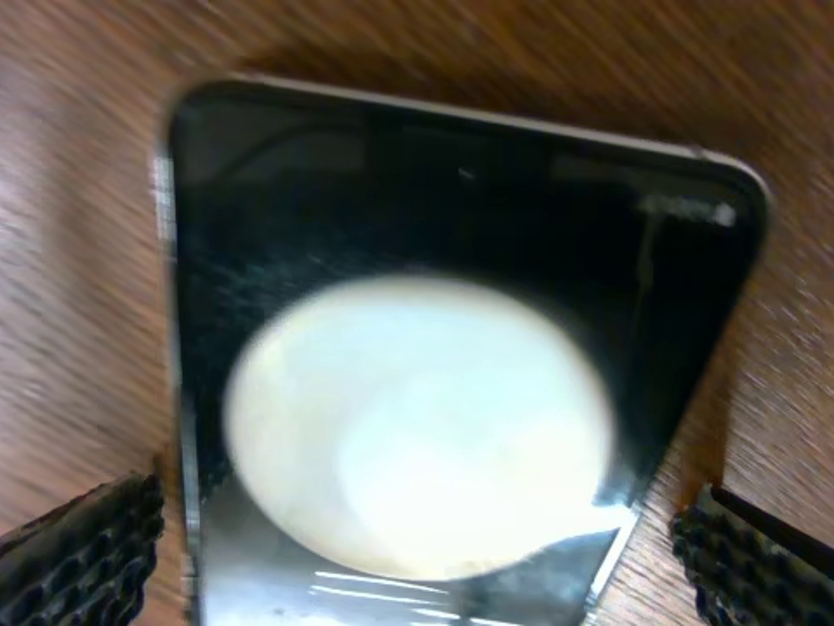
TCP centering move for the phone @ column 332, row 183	left 1.2 cm; up 5.5 cm
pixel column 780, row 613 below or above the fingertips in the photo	below
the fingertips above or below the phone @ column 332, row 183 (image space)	below
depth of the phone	7.3 cm
